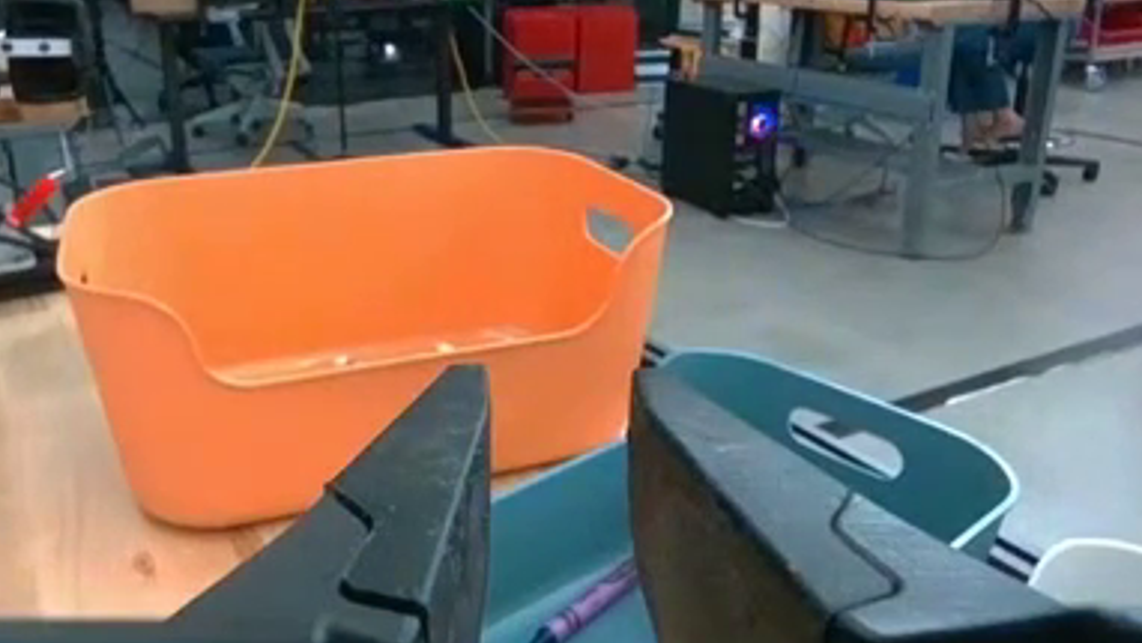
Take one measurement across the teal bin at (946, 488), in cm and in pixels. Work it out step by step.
Actual size ≈ 13.3 cm
Edge pixels: (683, 353), (1004, 513)
Apparent size = √((1004 - 683)² + (513 - 353)²) = 359 px
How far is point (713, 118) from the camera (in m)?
3.345
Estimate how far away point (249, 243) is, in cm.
55.0
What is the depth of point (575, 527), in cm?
37.3
